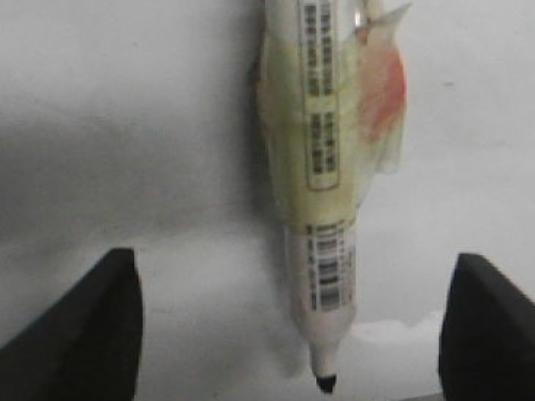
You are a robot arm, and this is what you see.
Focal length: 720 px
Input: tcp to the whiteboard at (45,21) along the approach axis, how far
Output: Approximately 0.031 m.
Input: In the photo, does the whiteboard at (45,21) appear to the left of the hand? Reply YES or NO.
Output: YES.
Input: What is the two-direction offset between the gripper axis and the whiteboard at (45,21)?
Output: Left 0.044 m, then up 0.039 m.
